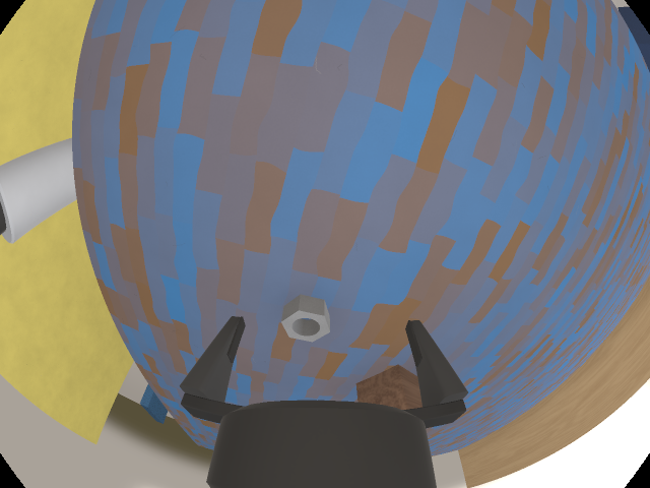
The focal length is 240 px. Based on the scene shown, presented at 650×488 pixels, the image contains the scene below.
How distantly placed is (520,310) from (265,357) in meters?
0.22

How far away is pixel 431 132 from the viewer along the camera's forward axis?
0.09 m

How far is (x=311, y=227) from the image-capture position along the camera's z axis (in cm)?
11.7

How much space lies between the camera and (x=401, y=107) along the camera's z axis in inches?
3.46

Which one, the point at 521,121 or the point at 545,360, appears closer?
the point at 521,121

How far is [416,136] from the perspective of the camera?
0.09m

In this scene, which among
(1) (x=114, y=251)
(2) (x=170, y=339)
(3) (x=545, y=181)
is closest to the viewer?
(3) (x=545, y=181)

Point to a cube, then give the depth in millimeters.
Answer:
[391, 388], 168 millimeters

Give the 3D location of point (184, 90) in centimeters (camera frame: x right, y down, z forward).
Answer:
(-6.4, -7.0, 8.1)

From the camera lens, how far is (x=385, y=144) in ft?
0.32

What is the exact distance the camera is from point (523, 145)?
0.09 m

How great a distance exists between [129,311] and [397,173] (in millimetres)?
228

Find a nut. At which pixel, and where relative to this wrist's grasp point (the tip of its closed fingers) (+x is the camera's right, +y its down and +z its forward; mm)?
[306, 325], offset (-12, 9, 25)

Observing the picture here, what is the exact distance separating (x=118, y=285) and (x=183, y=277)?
7.6 centimetres

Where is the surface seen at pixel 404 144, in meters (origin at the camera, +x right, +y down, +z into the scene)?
(0.035, -0.044, 0.096)

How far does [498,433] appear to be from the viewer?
19.37 inches

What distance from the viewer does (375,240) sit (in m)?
0.12

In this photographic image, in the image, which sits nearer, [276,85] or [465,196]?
[276,85]

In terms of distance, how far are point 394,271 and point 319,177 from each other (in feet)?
0.22
